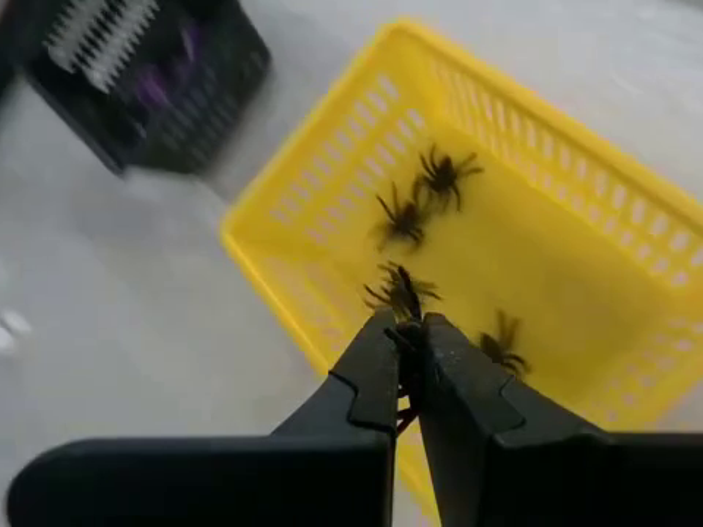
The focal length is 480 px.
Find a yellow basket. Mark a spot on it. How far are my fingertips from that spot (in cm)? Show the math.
Where the fingertips would meet: pixel (417, 344), depth ≈ 10.9 cm
Yellow basket: pixel (668, 249), depth ≈ 14.9 cm
Ahead = object depth - fingertip depth = 14.9 - 10.9 = 4.0 cm
Right of the fingertips ≈ 8.2 cm
Down from the fingertips ≈ -2.2 cm
Distance = sqrt(ahead^2 + right^2 + down^2) = sqrt(4.0^2 + 8.2^2 + (-2.2)^2) = 9.4 cm
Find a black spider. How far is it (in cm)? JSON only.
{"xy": [399, 292], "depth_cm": 21.3}
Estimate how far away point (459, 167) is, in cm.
21.1
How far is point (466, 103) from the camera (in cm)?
18.8
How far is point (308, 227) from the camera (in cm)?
21.7
